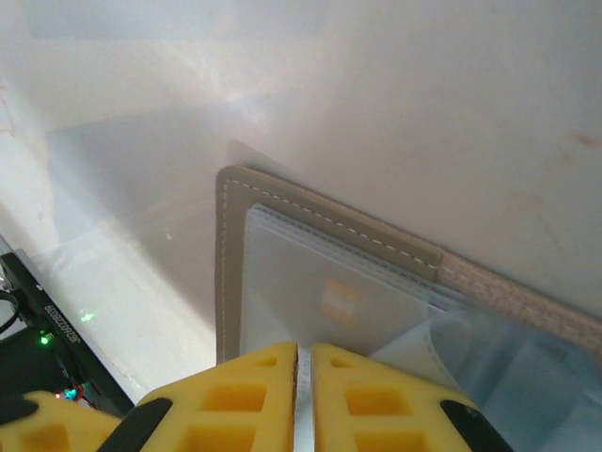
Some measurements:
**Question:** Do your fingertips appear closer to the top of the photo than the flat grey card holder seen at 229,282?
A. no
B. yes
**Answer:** A

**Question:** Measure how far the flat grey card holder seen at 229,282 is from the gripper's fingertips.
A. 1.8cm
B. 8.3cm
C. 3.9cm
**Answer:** C

